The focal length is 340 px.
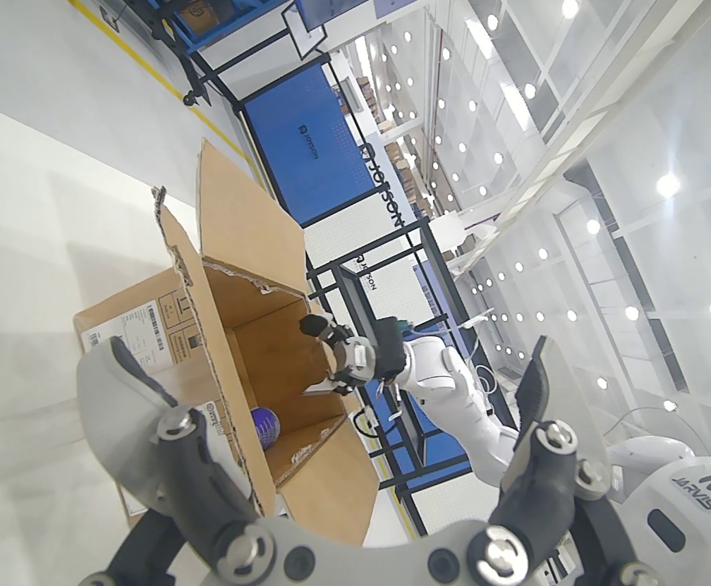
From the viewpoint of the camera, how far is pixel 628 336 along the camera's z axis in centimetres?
456.7

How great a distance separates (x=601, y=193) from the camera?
457.0 cm

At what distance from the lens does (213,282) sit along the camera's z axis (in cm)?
43.8

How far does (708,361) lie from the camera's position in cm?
379.4

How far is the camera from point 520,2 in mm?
3947

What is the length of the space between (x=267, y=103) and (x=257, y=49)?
2.034 feet

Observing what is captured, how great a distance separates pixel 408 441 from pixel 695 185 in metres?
4.740

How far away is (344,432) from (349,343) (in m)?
0.136

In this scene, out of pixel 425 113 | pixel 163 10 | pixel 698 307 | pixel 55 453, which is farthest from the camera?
pixel 425 113

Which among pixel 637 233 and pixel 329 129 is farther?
pixel 637 233

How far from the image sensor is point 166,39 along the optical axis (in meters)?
2.471

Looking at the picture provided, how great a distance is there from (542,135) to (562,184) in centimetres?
80.0

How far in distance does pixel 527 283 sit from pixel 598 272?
4.214ft

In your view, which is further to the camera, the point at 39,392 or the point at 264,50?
the point at 264,50

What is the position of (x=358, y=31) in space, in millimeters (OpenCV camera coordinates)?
(31, -2510, 3381)

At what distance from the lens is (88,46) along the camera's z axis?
1.725 metres

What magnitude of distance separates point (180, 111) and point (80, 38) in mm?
791

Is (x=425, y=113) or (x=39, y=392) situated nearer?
(x=39, y=392)

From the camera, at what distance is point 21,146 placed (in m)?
0.380

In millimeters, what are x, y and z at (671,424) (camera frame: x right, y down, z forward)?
(4416, 1798, 4138)

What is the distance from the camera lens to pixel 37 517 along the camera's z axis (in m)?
0.239

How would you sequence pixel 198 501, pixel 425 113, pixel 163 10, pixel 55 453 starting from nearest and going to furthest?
pixel 198 501 → pixel 55 453 → pixel 163 10 → pixel 425 113

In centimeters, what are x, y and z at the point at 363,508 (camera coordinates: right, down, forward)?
(1.0, 27.6, 40.6)
